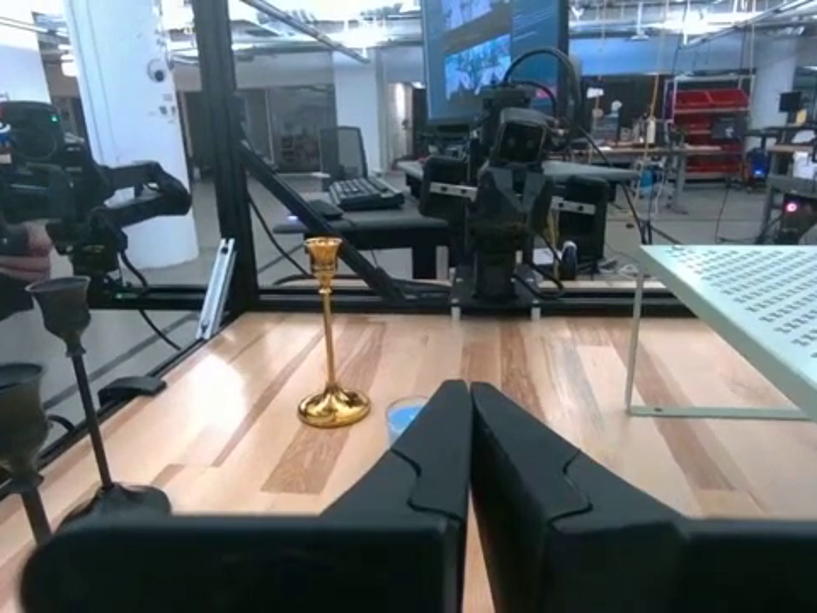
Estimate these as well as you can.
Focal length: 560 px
From the wrist camera view, how far is the gold candle holder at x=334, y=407 from the fingertips, in centimeters? Just the number.
Answer: 40.1
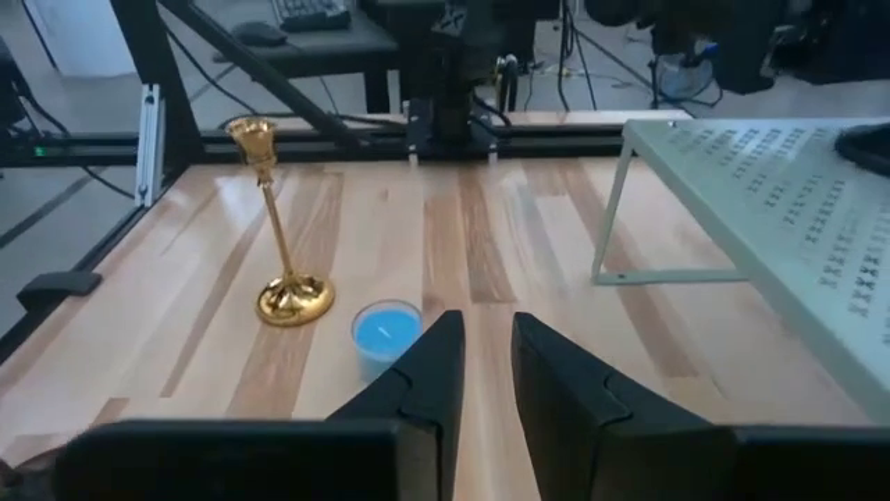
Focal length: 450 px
From the wrist camera view, how far is the gold holder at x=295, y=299 from the fingertips, in centimeters? Just the number.
Answer: 30.4
